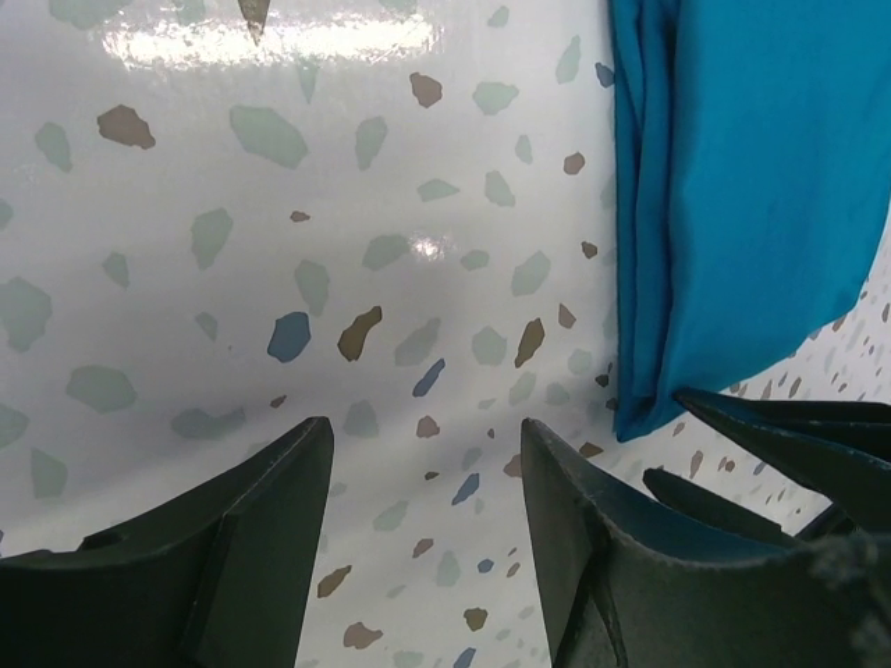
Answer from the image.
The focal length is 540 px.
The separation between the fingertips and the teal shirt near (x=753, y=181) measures 170 mm.
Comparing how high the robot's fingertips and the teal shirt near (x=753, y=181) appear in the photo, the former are lower.
